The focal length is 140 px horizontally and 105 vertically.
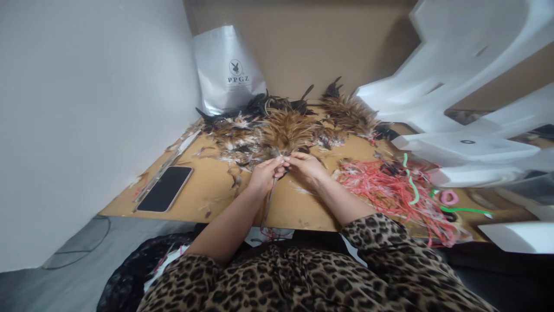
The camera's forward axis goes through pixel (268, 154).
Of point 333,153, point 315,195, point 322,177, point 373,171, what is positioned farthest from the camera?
point 333,153

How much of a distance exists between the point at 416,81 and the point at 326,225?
83.9 cm

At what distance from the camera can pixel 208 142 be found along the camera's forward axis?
1.710 feet

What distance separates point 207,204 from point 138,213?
158mm

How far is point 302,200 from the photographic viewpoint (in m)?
0.361

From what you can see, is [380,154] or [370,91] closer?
[380,154]

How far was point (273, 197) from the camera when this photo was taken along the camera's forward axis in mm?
367

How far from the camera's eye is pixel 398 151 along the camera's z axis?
494 millimetres

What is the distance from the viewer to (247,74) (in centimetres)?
49.8

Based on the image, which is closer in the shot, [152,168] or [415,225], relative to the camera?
[415,225]

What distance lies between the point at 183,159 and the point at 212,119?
24.8cm

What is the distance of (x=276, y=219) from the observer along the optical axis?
1.063ft

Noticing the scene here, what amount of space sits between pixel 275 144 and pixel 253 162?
0.129 m

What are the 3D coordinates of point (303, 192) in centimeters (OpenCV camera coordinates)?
(9.5, 13.8, 37.6)

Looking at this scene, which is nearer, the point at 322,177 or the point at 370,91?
the point at 322,177

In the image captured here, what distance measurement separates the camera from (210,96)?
55.0 centimetres

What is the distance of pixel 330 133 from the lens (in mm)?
517

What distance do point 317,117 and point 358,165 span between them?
372 millimetres

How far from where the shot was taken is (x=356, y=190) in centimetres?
37.3

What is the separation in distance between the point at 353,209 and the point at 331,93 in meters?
0.716

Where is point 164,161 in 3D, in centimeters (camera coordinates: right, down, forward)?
(-34.5, 2.9, 45.2)

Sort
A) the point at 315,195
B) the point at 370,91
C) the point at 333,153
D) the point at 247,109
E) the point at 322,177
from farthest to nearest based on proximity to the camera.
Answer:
the point at 370,91
the point at 247,109
the point at 333,153
the point at 315,195
the point at 322,177

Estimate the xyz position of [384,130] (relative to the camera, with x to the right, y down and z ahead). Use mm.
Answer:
(475, -132, 558)
